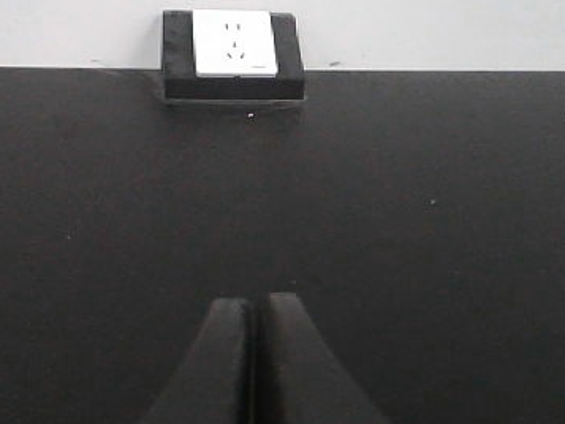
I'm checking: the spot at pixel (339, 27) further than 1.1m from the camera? no
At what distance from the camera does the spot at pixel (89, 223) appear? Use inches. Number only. 22.9
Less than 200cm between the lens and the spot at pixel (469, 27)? yes
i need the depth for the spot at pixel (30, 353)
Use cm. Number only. 46.0
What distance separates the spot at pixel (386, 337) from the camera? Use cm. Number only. 50.1
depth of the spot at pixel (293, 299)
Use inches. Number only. 4.6
